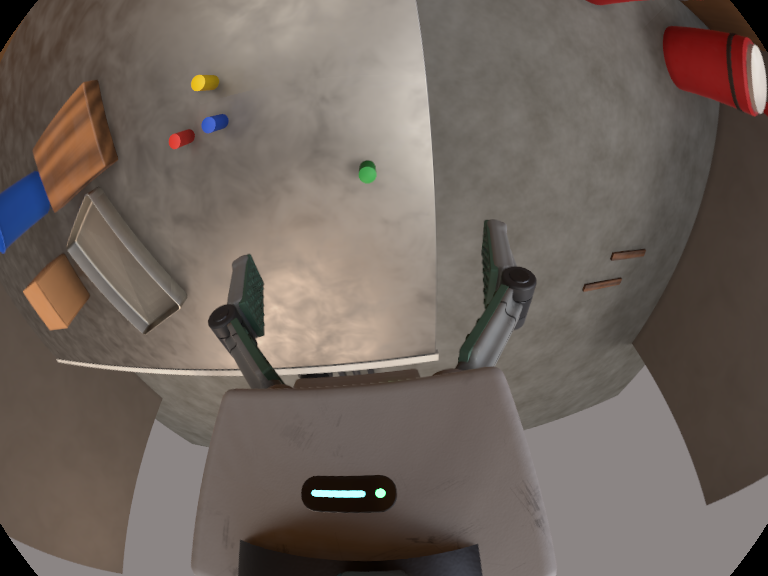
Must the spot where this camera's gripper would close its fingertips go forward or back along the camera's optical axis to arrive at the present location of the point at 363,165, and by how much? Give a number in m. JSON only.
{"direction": "forward", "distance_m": 0.128}

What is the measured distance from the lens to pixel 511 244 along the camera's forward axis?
1.324 m

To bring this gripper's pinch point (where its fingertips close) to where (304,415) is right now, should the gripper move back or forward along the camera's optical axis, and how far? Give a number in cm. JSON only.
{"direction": "back", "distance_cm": 10.0}

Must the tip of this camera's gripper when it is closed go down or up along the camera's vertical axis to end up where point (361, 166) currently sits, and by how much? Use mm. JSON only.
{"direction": "up", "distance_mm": 117}

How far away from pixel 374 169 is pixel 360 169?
0.015 metres

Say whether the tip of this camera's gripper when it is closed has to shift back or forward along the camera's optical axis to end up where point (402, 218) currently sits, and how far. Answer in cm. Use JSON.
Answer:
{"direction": "forward", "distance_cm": 19.9}

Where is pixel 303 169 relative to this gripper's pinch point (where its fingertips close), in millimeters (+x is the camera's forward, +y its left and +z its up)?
(147, 89, 125)

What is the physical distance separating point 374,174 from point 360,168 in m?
0.018

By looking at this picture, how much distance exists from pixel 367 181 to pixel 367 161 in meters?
0.033

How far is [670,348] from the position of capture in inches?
62.30

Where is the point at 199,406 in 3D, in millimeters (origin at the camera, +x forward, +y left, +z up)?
(2465, 2169, -1393)

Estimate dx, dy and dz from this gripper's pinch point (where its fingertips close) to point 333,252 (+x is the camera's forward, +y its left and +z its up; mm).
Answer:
(227, 62, 29)

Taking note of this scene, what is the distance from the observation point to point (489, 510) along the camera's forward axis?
3.5 cm

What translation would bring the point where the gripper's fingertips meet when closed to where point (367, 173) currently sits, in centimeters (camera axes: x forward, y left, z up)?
(12.3, 0.8, 10.4)

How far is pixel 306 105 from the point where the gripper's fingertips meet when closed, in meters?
0.224

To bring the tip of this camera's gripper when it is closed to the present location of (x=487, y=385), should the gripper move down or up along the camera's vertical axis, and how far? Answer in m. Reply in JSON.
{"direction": "down", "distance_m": 0.044}

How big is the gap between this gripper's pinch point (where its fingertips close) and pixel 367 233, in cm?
21.8

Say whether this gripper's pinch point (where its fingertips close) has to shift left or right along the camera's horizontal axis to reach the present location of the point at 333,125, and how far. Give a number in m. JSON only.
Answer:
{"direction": "left", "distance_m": 0.048}

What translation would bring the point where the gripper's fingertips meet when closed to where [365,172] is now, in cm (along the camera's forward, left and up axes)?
(12.2, 1.0, 10.5)

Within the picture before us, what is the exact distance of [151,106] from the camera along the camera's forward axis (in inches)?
8.20
